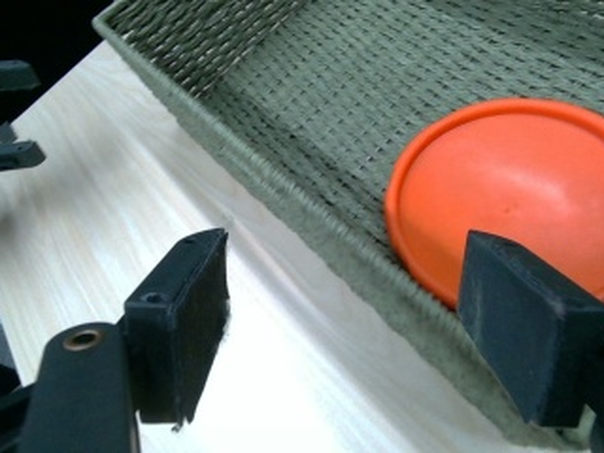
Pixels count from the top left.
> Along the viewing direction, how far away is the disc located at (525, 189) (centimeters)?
24.7
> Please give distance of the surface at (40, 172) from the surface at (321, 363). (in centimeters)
39.8
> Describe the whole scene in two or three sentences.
A grey-green woven basket sits on a pale wood-grain surface, with a round, smooth orange item like a plate or lid inside it. Two dark gripper jaws reach in from the bottom of the view, one on each side of the basket's near edge. Another dark object shows at the left edge, and the top left corner is black.
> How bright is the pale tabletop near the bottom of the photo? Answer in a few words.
Very bright, nearly washed out
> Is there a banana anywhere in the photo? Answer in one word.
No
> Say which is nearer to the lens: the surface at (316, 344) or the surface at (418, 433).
surface at (418, 433)
